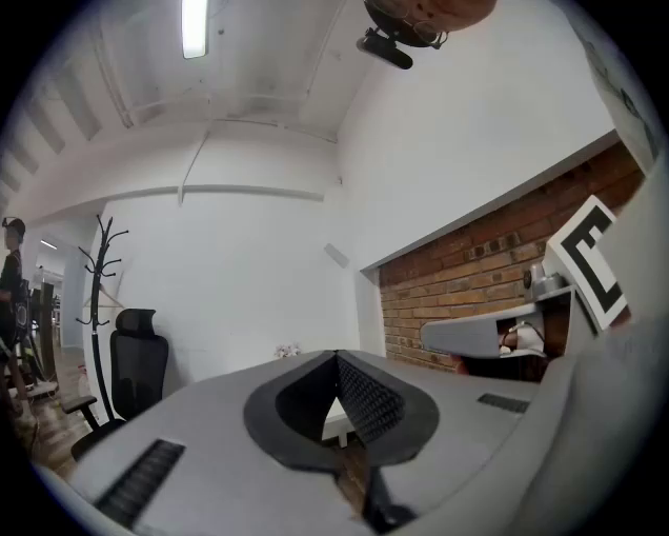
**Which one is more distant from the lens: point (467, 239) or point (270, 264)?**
Point (270, 264).

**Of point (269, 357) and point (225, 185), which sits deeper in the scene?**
Point (225, 185).

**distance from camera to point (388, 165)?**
889 millimetres.

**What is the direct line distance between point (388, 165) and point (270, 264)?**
1097 millimetres.

